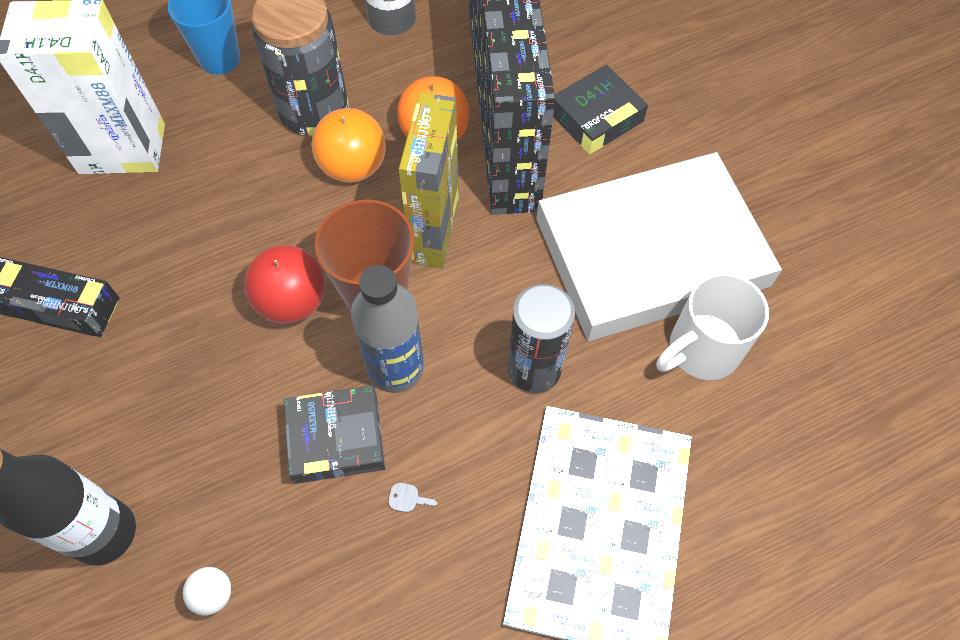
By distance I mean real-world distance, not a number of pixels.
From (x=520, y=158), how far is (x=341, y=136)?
0.630 ft

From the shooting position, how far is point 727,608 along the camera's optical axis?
29.52 inches

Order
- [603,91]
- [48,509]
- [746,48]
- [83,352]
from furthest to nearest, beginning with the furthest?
[746,48] > [603,91] > [83,352] > [48,509]

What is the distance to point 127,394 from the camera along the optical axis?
83.5cm

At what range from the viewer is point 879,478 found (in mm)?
802

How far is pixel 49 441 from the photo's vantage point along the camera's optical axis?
0.813 metres

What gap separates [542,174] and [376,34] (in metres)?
0.328

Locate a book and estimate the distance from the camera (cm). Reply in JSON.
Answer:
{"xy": [600, 531], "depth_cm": 76.8}

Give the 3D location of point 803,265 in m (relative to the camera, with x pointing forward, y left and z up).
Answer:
(0.904, -0.343, 0.058)

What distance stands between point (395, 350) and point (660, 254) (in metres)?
0.297

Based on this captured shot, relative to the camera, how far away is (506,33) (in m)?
0.800

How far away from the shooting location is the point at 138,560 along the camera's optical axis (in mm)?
765

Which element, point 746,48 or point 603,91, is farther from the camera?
point 746,48

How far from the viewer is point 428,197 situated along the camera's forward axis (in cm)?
78.3

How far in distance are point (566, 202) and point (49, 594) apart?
61.2cm

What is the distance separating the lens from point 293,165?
0.957 meters

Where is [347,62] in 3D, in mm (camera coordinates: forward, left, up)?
(1024, 159, 309)

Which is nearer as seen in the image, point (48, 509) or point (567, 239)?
point (48, 509)

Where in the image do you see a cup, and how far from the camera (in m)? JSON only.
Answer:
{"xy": [210, 37], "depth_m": 0.952}
